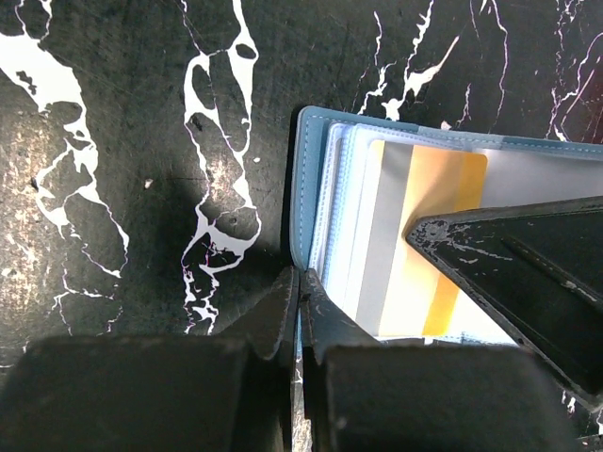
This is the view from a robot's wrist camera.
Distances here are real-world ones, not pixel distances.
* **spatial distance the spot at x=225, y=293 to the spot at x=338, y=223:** 53 millimeters
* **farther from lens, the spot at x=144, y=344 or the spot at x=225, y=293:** the spot at x=225, y=293
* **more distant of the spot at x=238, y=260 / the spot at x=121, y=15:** the spot at x=238, y=260
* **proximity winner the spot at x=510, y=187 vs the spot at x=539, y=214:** the spot at x=539, y=214
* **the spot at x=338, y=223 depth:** 148 millimeters
